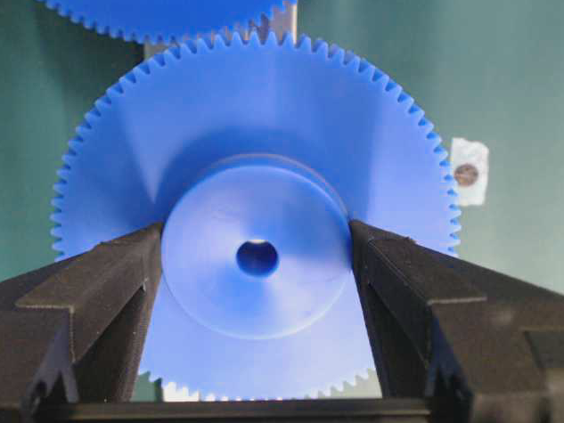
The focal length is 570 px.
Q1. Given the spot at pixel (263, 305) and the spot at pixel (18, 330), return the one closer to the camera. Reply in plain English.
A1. Between the spot at pixel (263, 305) and the spot at pixel (18, 330), the one that comes first in depth is the spot at pixel (18, 330).

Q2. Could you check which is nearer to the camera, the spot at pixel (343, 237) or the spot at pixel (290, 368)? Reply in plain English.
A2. Of the spot at pixel (343, 237) and the spot at pixel (290, 368), the shallower in depth is the spot at pixel (343, 237).

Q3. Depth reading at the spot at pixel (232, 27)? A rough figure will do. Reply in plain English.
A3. From the viewpoint of this photo, the spot at pixel (232, 27) is 20 cm away.

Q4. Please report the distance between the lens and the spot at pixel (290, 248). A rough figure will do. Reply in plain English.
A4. From the lens, the spot at pixel (290, 248) is about 16 cm away.

